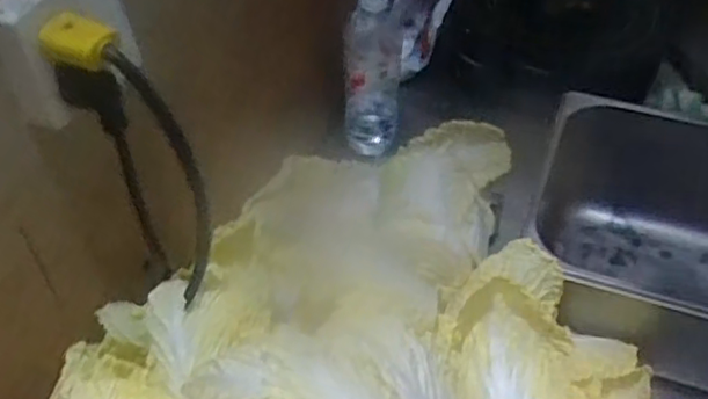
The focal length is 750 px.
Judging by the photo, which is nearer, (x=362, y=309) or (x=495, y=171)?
(x=362, y=309)

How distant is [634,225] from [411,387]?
44.0cm

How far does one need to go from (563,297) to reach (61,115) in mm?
442

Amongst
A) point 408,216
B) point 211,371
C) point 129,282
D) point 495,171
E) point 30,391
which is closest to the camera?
point 211,371

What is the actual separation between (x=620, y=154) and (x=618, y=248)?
11.3 centimetres

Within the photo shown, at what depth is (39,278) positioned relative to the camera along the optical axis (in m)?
0.599

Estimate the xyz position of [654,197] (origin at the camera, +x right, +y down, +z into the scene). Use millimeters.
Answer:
(340, -2, 850)

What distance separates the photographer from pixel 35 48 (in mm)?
475

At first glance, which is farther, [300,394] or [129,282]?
[129,282]

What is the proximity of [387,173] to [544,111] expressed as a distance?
298mm

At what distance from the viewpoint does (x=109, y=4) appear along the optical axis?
0.517 metres

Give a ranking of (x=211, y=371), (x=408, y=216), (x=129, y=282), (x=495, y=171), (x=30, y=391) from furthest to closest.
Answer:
(x=495, y=171) → (x=408, y=216) → (x=129, y=282) → (x=30, y=391) → (x=211, y=371)

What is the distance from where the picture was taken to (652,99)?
998mm

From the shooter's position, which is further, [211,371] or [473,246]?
[473,246]

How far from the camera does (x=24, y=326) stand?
0.602 meters

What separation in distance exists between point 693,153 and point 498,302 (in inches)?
12.18

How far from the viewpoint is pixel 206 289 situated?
0.638 m

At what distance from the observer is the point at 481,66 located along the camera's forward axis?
99.9 cm

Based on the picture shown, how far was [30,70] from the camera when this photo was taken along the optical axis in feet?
1.601

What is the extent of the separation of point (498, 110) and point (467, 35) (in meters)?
0.119

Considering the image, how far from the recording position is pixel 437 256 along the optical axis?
0.777 m

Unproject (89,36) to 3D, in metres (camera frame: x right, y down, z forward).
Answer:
(-0.171, -0.106, 0.488)

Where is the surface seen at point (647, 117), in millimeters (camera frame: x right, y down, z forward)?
(313, -87, 800)
